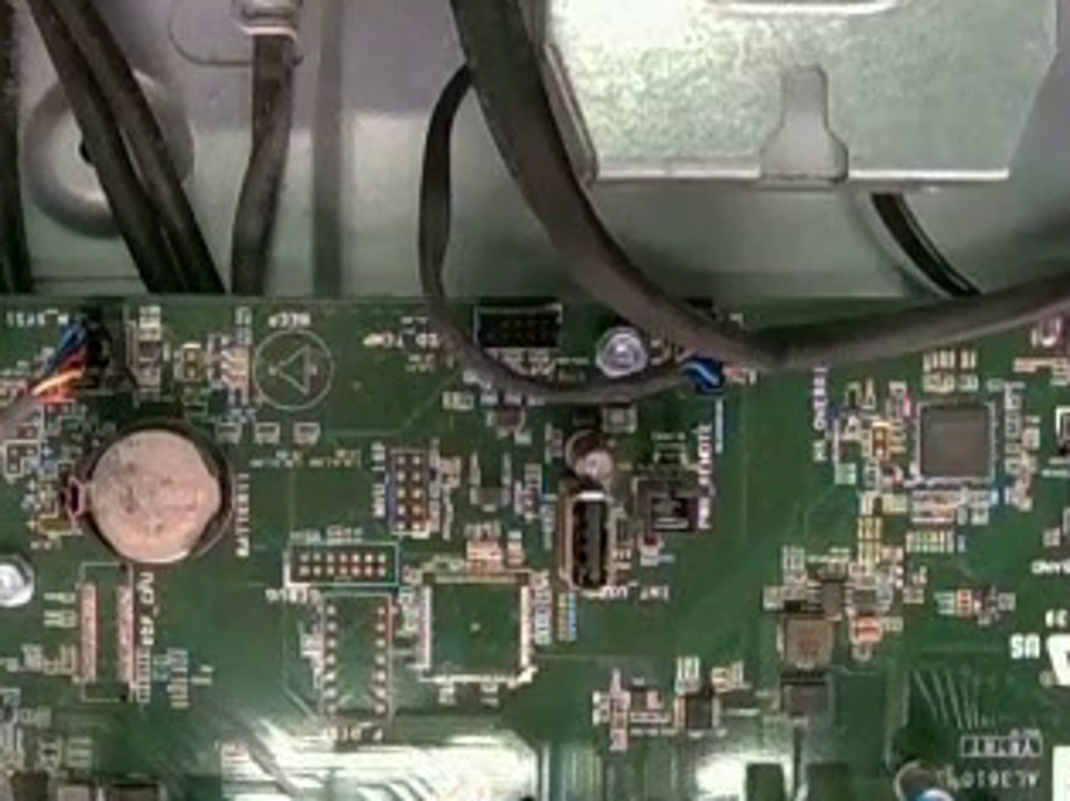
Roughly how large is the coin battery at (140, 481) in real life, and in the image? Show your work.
Physical size ≈ 2.1 cm
Edge pixels: (105, 446), (204, 545)
Size in the image = √((204 − 105)² + (545 − 446)²) = 140 px
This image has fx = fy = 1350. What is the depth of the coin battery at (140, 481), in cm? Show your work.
Depth = focal length × physical size / size in the image = 1350 × 2.1 / 140 = 20.2 cm
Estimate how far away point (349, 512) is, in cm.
20.8
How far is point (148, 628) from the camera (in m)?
0.21
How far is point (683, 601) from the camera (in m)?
0.21
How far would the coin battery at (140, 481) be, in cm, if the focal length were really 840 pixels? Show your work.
Depth = focal length × physical size / size in the image = 840 × 2.1 / 140 = 12.6 cm
